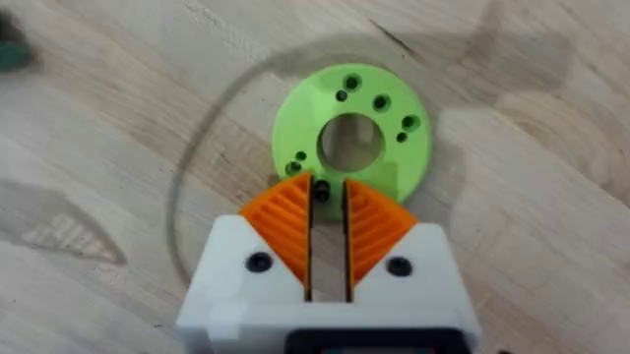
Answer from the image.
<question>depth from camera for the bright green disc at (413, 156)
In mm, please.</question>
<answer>~196 millimeters</answer>
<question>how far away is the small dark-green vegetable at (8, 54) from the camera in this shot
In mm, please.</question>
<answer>~201 millimeters</answer>
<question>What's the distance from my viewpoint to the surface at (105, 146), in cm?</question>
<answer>~22.5 centimeters</answer>
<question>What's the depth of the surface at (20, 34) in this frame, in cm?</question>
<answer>~21.1 centimeters</answer>
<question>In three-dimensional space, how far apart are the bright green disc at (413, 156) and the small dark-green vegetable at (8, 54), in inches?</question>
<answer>~9.2 inches</answer>
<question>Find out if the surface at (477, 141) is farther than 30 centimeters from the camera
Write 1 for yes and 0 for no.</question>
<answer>0</answer>
